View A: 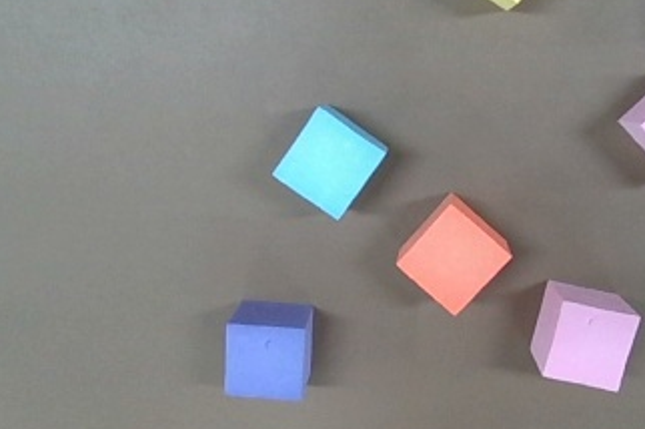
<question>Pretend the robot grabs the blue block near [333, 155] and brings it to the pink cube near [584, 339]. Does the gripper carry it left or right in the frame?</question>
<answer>right</answer>
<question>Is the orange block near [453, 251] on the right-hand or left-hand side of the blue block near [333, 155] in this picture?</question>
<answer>right</answer>
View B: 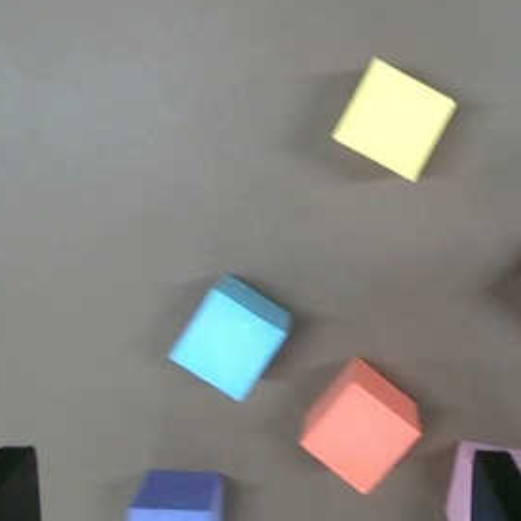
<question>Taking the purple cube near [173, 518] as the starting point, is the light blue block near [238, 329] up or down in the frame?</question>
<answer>up</answer>
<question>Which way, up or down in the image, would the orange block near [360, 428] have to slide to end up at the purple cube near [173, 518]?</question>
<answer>down</answer>
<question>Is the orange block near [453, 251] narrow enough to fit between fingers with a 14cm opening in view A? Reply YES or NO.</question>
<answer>YES</answer>
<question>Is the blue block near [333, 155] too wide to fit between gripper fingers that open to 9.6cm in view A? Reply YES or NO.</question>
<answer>NO</answer>
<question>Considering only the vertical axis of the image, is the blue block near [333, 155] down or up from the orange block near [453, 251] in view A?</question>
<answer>up</answer>
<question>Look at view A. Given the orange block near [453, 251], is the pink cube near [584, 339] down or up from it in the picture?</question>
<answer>down</answer>
